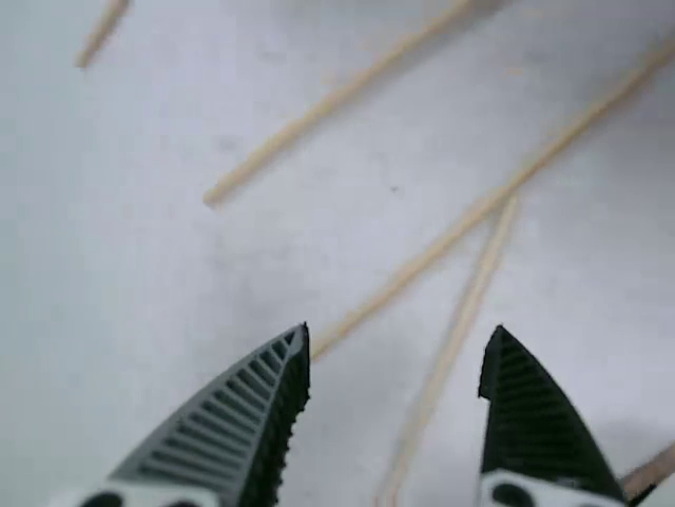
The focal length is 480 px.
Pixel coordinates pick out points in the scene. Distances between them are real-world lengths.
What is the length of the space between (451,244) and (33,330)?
0.278m

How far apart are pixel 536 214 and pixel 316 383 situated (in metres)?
0.124

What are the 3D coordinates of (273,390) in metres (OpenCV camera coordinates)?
(-0.014, 0.029, 0.103)

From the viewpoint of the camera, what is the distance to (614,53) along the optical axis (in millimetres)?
158

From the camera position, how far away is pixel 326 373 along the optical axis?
22.5cm

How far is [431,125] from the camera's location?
18.6cm

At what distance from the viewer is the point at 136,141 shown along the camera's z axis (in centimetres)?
25.0

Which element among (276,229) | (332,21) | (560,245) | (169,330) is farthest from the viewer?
(169,330)

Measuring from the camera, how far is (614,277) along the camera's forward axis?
0.554 ft

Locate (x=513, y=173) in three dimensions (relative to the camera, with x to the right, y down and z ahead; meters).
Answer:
(0.065, -0.030, 0.177)

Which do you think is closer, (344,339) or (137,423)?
(344,339)

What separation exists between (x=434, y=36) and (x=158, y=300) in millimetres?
190

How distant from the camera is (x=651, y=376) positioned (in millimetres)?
169

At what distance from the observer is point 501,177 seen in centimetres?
17.9

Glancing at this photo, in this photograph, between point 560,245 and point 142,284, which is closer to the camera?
point 560,245

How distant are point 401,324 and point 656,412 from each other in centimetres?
9.7

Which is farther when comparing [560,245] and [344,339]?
[344,339]

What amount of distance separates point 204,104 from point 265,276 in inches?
3.44

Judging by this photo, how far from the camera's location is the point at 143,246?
0.260 metres

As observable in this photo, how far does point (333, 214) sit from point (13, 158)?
22.0 centimetres

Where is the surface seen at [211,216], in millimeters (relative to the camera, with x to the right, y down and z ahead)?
(-63, -19, 237)

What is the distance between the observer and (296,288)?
0.733 feet

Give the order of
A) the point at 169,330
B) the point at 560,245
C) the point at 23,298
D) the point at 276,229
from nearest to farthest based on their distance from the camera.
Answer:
the point at 560,245 < the point at 276,229 < the point at 169,330 < the point at 23,298
